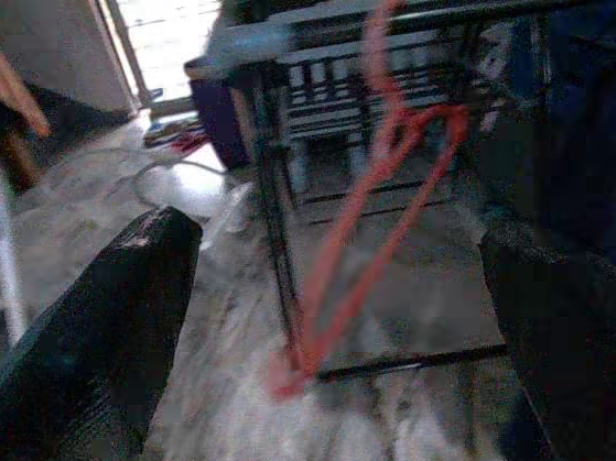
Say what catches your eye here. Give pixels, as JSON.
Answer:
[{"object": "pink plastic hanger", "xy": [376, 200]}]

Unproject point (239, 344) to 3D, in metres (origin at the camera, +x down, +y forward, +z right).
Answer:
(0.285, 1.108, -0.169)

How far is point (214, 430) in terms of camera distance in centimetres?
93.3

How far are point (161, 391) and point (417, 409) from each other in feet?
3.05

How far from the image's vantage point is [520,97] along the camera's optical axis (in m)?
0.86

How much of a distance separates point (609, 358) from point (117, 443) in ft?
0.24

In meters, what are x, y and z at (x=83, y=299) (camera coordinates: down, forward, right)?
(0.010, 0.065, -0.033)

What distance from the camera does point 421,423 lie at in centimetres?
88.8

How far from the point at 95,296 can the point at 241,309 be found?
1165mm

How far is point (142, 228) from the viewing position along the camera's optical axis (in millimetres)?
85

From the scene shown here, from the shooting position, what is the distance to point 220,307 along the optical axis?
122.2 centimetres

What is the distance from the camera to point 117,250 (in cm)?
7.7

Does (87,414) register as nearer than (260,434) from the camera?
Yes

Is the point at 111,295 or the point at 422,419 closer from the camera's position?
the point at 111,295

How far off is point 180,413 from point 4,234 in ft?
1.76

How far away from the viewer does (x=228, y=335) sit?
3.736ft

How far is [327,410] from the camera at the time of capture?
934mm

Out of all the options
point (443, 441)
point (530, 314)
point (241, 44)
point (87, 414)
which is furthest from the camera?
point (443, 441)
